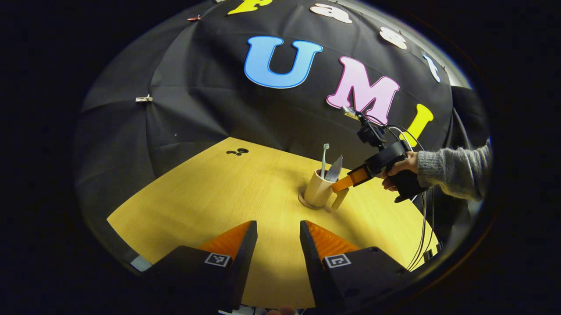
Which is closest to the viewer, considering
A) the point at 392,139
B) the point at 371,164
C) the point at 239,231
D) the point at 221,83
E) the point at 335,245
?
the point at 335,245

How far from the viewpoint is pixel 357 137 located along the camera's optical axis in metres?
0.628

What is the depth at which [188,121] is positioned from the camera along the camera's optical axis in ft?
1.840

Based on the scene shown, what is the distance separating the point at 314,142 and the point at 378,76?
535 mm

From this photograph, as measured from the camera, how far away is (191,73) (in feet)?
1.473

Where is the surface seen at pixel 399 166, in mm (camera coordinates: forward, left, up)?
(210, -244, -14)

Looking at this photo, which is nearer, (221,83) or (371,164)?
(371,164)

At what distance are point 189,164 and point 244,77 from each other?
46.8 centimetres

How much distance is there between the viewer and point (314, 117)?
0.607m

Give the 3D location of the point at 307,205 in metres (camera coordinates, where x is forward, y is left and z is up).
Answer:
(0.390, -0.081, -0.149)

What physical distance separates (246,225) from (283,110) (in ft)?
1.927

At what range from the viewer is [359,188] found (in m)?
0.560

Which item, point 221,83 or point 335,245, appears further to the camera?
point 221,83

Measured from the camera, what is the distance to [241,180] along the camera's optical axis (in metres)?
0.423

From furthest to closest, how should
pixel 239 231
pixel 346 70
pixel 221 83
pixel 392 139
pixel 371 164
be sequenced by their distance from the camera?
pixel 392 139, pixel 221 83, pixel 346 70, pixel 371 164, pixel 239 231

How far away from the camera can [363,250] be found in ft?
0.227

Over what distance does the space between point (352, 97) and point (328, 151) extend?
1.107ft

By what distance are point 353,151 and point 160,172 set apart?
3.468 feet

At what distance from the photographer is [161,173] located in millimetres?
557

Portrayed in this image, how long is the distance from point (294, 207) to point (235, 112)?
1.806ft

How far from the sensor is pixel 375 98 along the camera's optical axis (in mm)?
497

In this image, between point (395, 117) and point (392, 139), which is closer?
point (395, 117)

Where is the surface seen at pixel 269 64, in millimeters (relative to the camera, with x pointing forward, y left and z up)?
(465, 44, 466)
